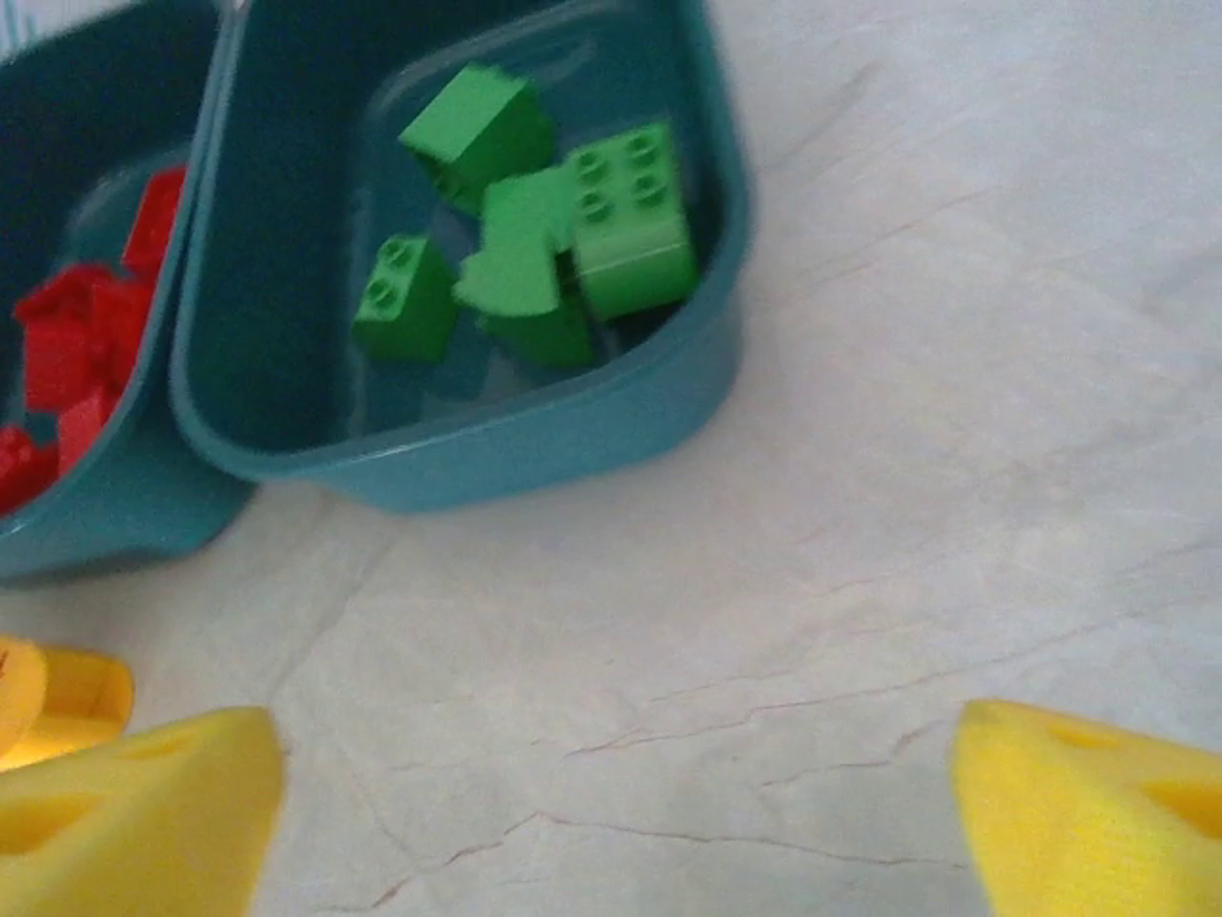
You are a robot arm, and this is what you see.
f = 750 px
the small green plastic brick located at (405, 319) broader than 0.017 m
Yes
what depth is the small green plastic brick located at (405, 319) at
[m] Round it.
0.24 m
